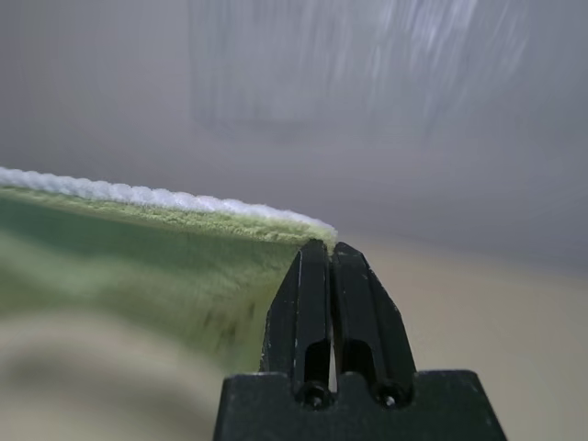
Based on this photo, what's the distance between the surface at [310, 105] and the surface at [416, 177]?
I get 29.3 centimeters.

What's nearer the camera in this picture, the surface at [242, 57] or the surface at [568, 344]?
The nearer one is the surface at [568, 344].

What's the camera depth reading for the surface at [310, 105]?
Depth: 83.6 centimeters.

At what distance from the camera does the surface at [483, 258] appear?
Close to 83.1 centimeters.

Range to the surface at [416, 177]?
That's 81.9 centimeters.

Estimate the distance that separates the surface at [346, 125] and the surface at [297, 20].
Approximately 24.7 centimeters.

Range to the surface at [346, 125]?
I'd say 82.7 centimeters.

